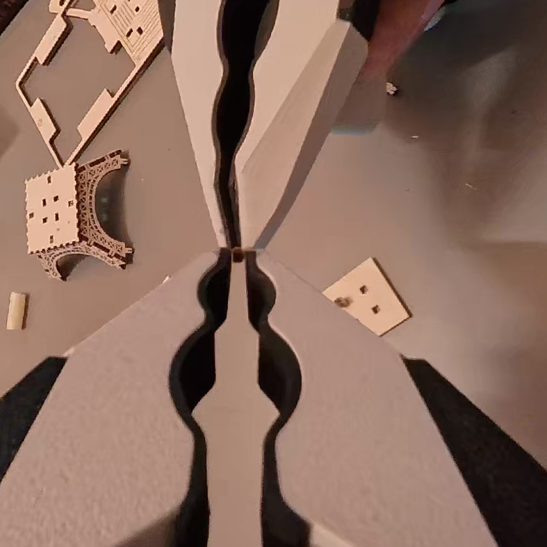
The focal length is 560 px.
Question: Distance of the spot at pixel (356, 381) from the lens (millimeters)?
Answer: 93 mm

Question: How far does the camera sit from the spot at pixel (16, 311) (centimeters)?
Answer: 37.2 cm

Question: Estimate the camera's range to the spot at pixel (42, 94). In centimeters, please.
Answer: 38.9 cm

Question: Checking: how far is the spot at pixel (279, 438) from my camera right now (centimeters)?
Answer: 8.0 cm

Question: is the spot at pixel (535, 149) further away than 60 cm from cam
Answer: no

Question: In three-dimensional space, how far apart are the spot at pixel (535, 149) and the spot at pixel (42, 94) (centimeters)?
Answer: 31.7 cm

